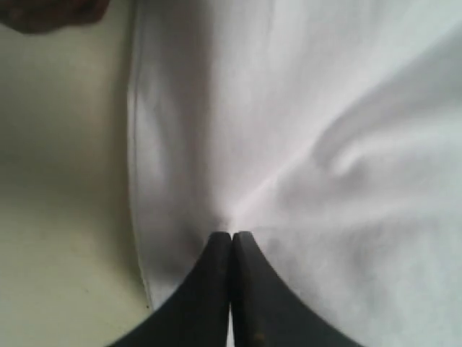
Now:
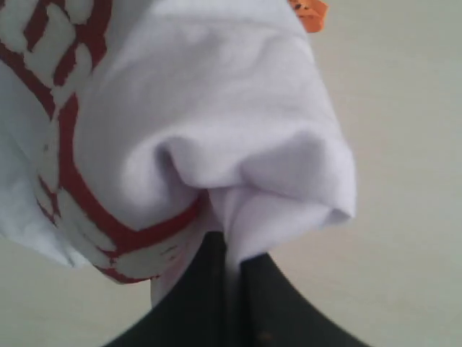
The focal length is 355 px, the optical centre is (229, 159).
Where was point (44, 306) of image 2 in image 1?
out of view
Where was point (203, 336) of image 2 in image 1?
on the gripper
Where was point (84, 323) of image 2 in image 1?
out of view
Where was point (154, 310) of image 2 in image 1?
on the gripper
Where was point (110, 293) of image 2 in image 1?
out of view
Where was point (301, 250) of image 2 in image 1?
out of view
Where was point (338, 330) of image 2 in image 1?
on the gripper
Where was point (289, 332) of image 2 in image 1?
on the gripper
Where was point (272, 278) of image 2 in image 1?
on the gripper
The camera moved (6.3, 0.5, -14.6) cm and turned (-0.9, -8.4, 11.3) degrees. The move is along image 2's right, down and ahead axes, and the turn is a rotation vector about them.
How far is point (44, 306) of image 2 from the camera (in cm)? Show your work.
In image 1: out of view, so can't triangulate
Depth by eye ≈ 32.6 cm
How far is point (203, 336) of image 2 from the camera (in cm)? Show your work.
In image 1: it moves with the camera, so can't triangulate
Depth by eye ≈ 6.3 cm
